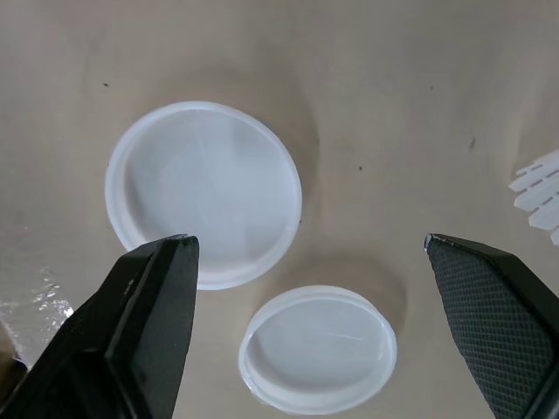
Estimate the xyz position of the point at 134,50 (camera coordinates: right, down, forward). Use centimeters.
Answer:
(-4.3, -4.6, 9.7)

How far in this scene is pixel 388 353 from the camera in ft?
0.438

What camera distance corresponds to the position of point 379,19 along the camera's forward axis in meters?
0.100

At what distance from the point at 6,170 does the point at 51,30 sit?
47 mm

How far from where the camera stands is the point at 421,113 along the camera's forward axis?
0.110 meters

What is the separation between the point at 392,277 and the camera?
127 mm

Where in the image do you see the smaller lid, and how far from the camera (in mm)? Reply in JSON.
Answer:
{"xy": [316, 347], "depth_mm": 137}

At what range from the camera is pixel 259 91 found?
0.102m

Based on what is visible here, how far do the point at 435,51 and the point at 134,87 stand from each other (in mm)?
92

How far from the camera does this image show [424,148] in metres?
0.113

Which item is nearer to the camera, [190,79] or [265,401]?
[190,79]

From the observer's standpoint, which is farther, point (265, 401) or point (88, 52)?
point (265, 401)

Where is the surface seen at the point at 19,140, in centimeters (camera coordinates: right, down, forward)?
(-8.3, -2.2, 10.5)

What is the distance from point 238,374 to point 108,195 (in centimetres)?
8.4

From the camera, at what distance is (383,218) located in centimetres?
12.0

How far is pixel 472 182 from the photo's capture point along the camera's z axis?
117 mm

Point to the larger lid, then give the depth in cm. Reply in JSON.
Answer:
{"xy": [203, 191], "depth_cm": 11.4}

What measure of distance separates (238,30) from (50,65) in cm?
5.6
